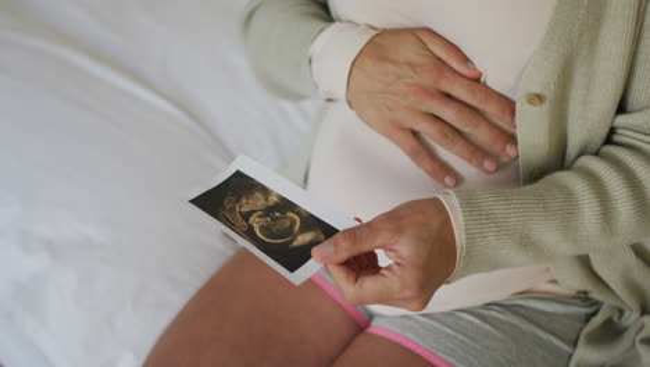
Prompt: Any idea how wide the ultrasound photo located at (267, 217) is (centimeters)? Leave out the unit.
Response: 6.5

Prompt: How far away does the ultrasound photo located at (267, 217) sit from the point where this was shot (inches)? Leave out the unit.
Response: 20.9

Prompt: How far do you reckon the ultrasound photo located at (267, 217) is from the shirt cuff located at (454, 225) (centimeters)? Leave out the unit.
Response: 16.1

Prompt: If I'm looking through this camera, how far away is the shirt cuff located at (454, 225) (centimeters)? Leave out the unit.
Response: 46.7

